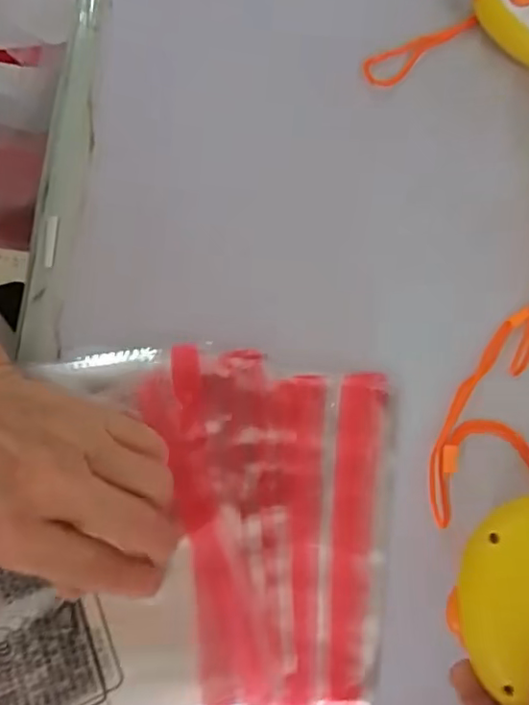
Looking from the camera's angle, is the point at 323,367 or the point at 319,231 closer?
the point at 323,367

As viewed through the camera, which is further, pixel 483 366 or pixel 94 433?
pixel 483 366

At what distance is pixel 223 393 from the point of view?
0.284 meters

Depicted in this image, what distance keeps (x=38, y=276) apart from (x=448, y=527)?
0.249m

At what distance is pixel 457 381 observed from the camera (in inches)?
11.33

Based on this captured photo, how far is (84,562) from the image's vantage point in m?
0.237

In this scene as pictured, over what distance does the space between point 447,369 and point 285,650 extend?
0.512 feet

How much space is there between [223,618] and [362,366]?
0.449ft

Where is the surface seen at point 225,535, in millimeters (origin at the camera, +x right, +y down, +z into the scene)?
(-17, 86, 282)

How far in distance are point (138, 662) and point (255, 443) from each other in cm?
10.8

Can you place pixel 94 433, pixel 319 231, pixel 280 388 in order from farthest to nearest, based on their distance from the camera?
pixel 319 231 → pixel 280 388 → pixel 94 433

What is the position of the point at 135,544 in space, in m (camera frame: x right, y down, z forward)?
(-0.049, 0.074, 0.234)

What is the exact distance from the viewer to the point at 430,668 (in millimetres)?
268

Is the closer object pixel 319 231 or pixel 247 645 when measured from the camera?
pixel 247 645

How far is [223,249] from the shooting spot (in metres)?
0.332

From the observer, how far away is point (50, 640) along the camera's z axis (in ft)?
0.898

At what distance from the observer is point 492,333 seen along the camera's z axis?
29.2cm

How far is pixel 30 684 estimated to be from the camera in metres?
0.271

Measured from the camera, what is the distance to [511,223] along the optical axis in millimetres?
303

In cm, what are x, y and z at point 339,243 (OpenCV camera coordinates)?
(4.8, -6.8, 33.2)

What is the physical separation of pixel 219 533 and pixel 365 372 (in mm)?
107

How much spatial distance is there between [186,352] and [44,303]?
0.086m

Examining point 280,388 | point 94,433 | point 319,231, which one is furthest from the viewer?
point 319,231
